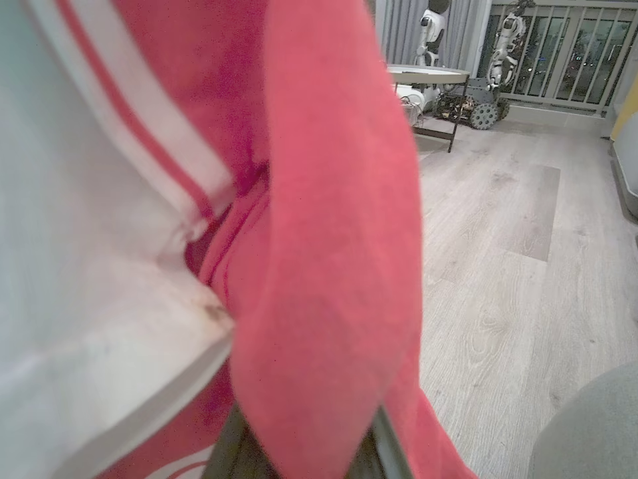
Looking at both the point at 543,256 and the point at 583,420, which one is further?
the point at 543,256

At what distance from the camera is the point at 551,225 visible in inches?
53.48

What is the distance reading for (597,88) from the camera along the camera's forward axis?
9.421 feet

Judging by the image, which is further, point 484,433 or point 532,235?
point 532,235

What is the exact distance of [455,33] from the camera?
3.094 m

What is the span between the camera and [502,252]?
3.842 ft

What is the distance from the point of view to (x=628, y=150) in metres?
1.738

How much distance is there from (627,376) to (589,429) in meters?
0.076

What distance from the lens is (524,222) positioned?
1371 mm

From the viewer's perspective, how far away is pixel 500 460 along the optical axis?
0.583 meters

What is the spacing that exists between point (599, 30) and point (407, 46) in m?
1.554

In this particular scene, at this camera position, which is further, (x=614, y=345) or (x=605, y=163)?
(x=605, y=163)

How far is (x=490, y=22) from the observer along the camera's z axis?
3020 mm

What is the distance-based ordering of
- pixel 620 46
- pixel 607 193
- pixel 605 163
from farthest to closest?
pixel 620 46 → pixel 605 163 → pixel 607 193

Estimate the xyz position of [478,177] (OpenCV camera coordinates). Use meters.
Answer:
(0.854, -0.330, 1.805)

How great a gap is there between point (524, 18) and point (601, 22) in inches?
27.65

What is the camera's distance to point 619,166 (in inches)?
71.87

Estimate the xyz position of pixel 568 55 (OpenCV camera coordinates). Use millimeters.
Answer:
(2182, -1606, 2911)

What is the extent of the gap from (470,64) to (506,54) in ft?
1.746

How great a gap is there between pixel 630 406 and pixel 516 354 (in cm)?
49.3

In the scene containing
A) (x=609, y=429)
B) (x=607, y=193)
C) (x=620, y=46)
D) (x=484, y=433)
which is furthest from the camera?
(x=620, y=46)

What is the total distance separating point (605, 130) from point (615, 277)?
8.048 feet

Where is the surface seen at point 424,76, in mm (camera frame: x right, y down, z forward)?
(610, -939, 1939)
